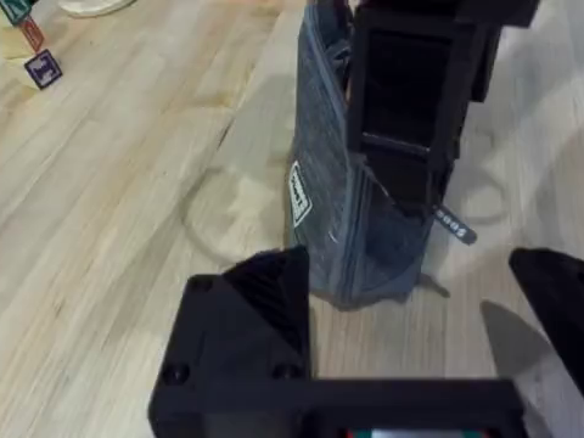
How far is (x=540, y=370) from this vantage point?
0.742 feet

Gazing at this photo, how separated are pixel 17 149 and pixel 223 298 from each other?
1.043ft

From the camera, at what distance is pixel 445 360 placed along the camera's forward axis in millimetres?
236

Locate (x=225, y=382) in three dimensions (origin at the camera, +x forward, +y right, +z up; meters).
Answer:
(0.137, -0.020, -0.050)

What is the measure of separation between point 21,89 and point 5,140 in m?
0.075

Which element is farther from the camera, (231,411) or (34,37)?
(34,37)

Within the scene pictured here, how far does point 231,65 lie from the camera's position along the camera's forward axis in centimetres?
42.8

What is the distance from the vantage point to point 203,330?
160 millimetres

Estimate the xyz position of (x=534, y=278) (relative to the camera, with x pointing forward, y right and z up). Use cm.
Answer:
(15.3, 8.6, -2.1)

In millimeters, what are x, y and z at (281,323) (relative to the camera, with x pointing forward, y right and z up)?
(167, -4, -39)

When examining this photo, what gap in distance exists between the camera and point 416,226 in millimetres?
239

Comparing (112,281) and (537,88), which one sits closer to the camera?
(112,281)

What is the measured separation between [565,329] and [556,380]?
11.3 centimetres

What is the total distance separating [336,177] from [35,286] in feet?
0.712

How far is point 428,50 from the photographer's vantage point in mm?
135

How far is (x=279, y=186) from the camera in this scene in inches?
12.89

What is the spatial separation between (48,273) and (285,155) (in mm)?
186

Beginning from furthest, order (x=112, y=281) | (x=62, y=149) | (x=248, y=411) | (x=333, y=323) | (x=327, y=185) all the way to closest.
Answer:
(x=62, y=149) > (x=112, y=281) > (x=333, y=323) > (x=327, y=185) > (x=248, y=411)

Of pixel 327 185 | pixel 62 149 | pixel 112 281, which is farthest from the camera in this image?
pixel 62 149

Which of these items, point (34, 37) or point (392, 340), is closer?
point (392, 340)

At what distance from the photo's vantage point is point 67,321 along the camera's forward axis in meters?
0.281

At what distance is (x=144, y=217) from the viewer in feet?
1.069

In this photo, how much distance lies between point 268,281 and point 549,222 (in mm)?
203
